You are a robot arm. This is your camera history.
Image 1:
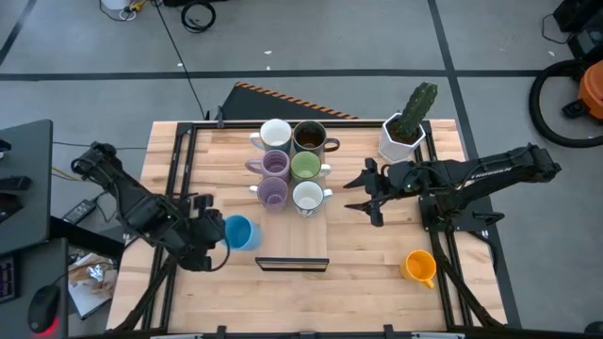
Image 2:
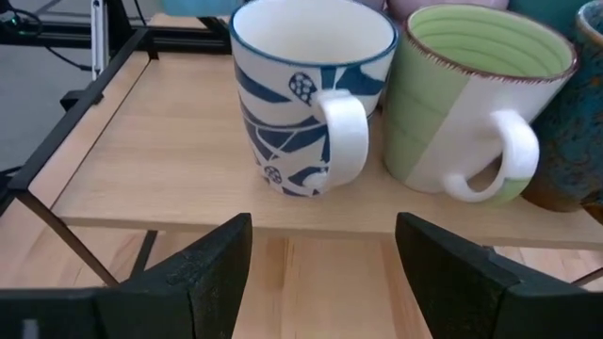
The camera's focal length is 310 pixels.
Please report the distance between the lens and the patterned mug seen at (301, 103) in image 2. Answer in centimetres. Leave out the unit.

14.4

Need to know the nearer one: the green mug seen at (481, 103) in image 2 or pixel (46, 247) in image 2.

green mug seen at (481, 103) in image 2

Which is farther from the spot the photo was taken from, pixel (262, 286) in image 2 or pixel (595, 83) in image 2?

pixel (262, 286) in image 2

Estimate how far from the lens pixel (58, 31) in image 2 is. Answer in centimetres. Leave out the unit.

60.6

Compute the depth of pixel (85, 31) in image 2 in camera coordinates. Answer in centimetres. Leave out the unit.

60.9

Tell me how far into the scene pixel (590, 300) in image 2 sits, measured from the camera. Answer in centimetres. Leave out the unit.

4.3

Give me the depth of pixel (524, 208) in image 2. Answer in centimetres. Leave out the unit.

22.1

